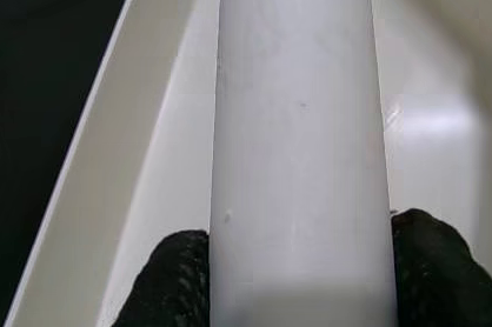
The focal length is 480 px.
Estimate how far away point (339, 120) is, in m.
0.085
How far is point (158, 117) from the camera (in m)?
0.201
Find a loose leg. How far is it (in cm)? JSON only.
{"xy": [300, 214], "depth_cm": 7.7}
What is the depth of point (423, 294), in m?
0.072
